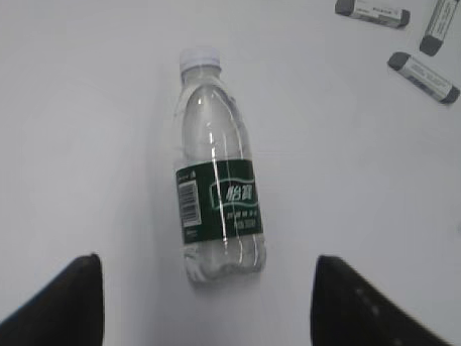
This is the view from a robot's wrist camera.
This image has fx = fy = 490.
> Advance the TCP 0.34 meters along its approach direction: would it remain short of the bottle at <223, 241>? Write 1 for yes and 0 for no.
0
> Tell me if the tool tip is pointed at the bottle at <223, 241> with no more than 0.05 meters of miss. Write 1 for yes and 0 for no.
0
